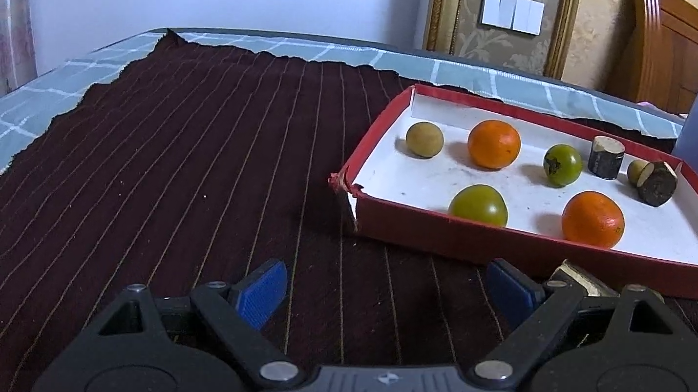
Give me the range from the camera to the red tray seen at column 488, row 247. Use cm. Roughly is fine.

Roughly 18 cm.

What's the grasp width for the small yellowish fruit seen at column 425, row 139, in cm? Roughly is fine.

Close to 3 cm.

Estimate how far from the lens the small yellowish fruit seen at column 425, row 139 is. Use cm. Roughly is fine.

28 cm from the camera.

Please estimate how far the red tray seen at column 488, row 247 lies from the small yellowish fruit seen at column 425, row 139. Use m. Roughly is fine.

Close to 0.12 m.

